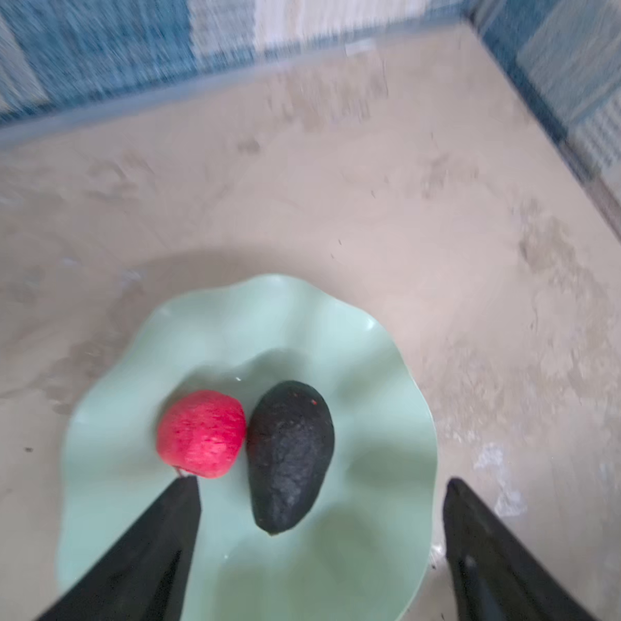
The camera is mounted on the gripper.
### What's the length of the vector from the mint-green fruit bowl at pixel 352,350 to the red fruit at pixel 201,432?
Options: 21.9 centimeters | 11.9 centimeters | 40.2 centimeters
11.9 centimeters

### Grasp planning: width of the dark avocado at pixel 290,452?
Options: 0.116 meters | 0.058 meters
0.058 meters

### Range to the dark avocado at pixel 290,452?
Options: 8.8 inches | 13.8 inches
8.8 inches

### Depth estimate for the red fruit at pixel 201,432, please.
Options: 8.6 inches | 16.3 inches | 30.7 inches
8.6 inches

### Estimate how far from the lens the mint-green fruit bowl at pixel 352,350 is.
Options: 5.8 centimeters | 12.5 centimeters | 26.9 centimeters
26.9 centimeters

